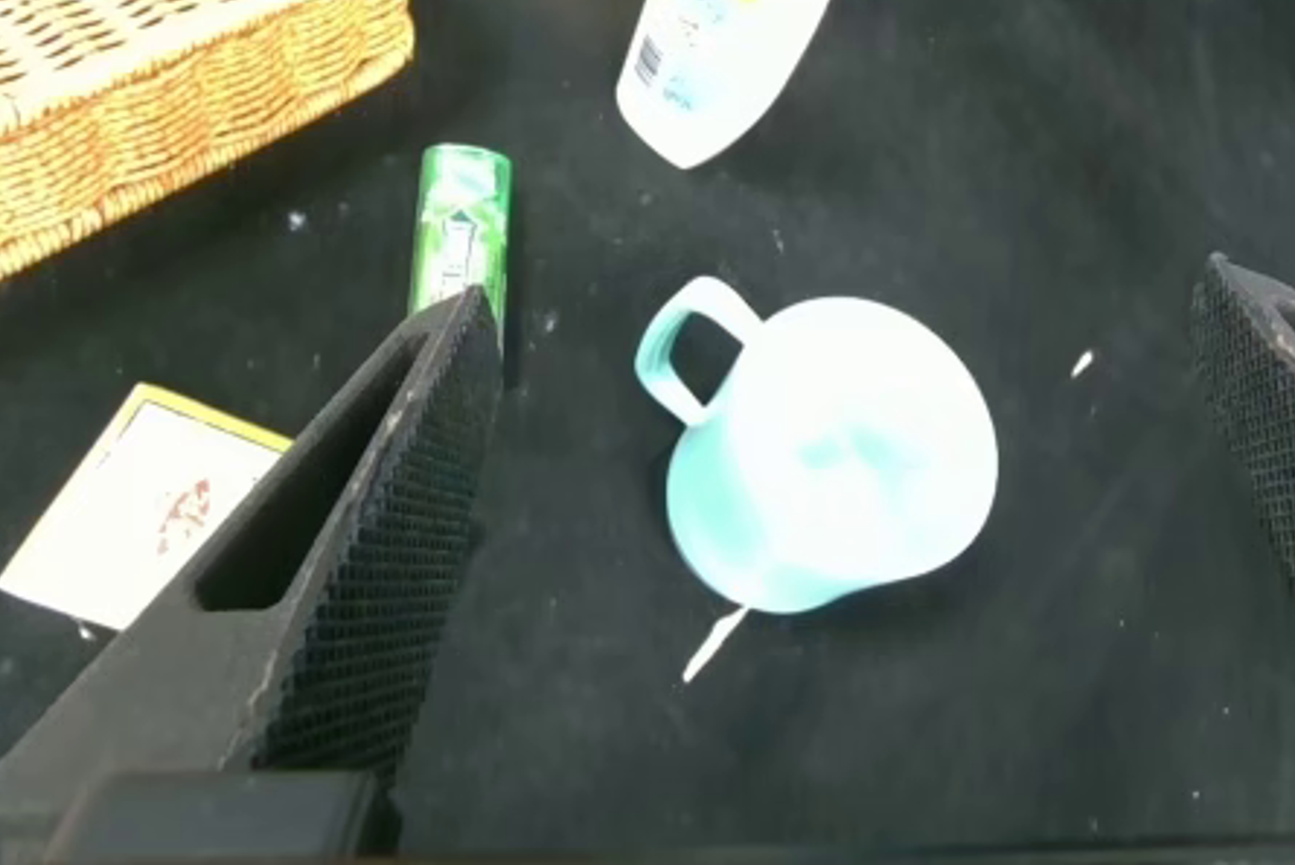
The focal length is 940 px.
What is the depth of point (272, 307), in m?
0.30
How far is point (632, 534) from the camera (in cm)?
30.9
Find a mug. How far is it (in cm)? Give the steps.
Position in the image: (833, 467)
Edges: (794, 308), (856, 590)
Size in the image = sqrt((856 - 794)^2 + (590 - 308)^2) = 289 px
Real size: about 7.6 cm
Depth = focal length * real size / size in the image = 940 * 7.6 / 289 = 24.7 cm
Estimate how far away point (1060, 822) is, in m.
0.32
